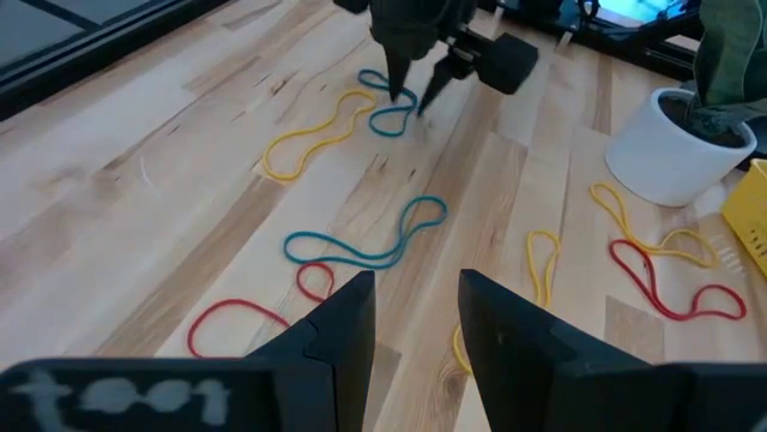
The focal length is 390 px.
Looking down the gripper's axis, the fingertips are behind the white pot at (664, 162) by 10.2in.
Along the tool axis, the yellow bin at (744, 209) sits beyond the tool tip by 9.8in.
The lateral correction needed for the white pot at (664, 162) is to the right.
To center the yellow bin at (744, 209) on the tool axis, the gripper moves 12.9in to the right and 2.3in down.
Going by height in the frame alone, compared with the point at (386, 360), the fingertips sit higher.
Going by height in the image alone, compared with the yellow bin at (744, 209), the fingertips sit lower.
